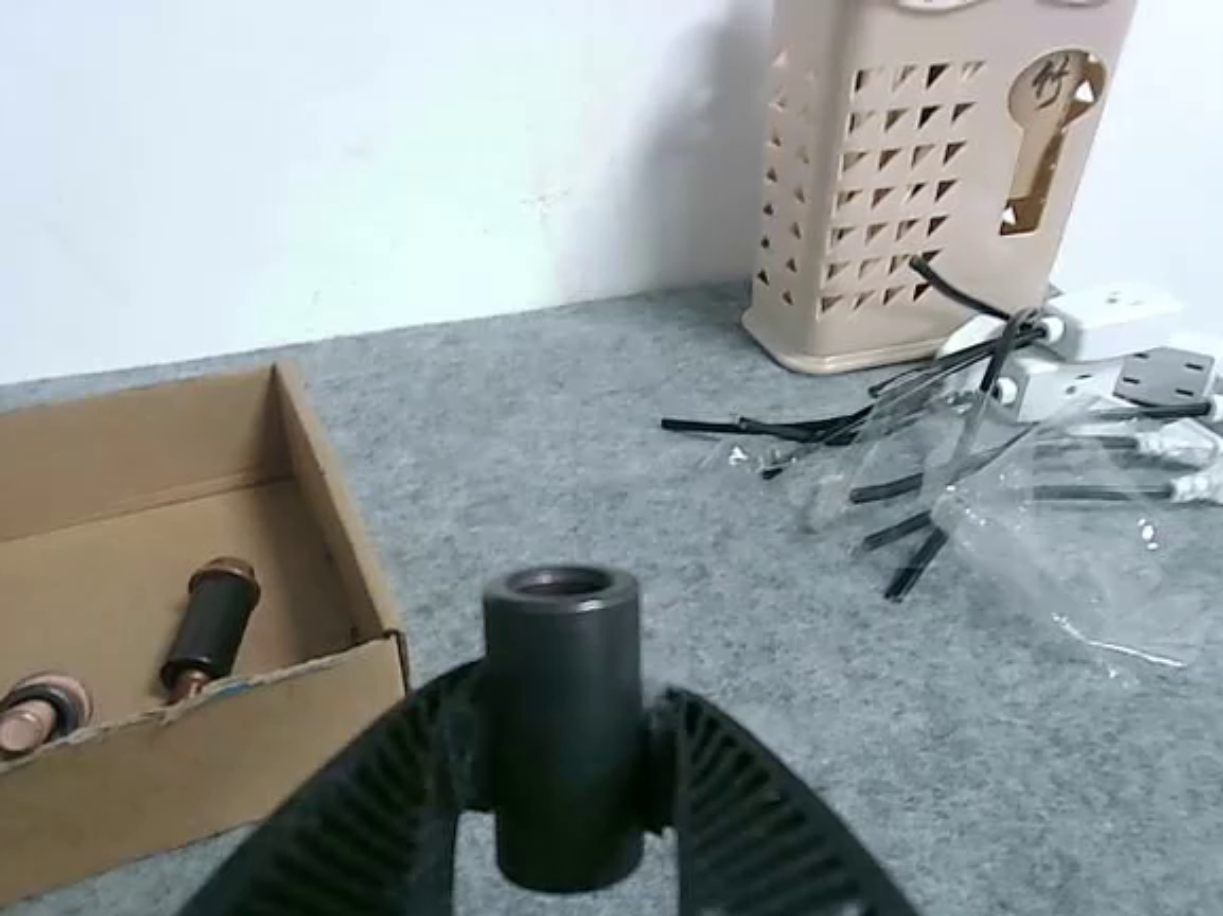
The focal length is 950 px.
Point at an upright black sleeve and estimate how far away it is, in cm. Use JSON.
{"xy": [558, 713], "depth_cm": 11.6}
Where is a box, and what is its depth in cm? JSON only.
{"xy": [107, 635], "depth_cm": 31.0}
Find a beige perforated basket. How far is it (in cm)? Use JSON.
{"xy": [933, 170], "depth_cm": 44.0}
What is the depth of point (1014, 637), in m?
0.330
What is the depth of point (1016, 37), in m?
0.411
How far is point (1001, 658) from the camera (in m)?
0.319
